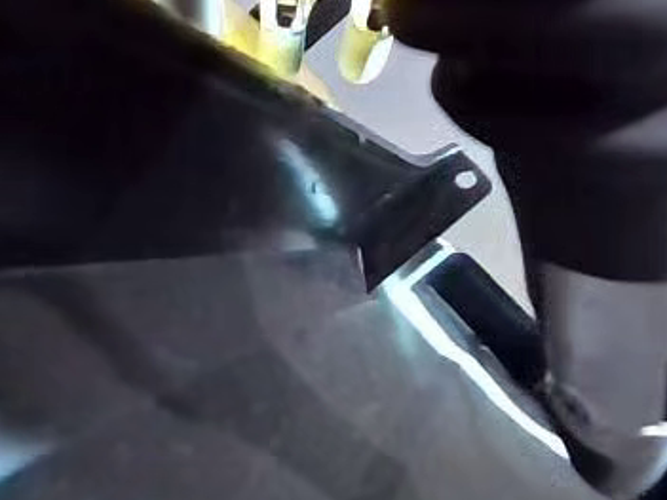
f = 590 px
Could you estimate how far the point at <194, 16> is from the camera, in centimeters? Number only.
14.3
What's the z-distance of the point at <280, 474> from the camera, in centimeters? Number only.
8.7
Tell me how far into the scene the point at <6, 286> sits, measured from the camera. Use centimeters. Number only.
7.4
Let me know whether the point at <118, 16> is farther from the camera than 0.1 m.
No
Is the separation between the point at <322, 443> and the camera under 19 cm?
Yes
